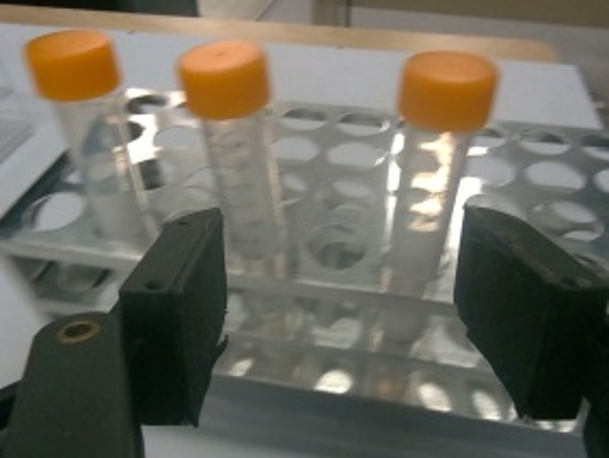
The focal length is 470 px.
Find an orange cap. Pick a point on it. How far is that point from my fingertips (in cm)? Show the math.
Where the fingertips would meet: pixel (345, 275), depth ≈ 11.2 cm
Orange cap: pixel (68, 55), depth ≈ 11.0 cm
Forward = object depth − fingertip depth = 11.0 − 11.2 = -0.2 cm
Right of the fingertips ≈ -6.5 cm
Down from the fingertips ≈ -5.2 cm
Distance = √(forward² + right² + down²) = √((-0.2)² + (-6.5)² + (-5.2)²) = 8.3 cm
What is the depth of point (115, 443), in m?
0.052
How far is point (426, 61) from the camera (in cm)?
10.2
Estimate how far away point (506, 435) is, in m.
0.171
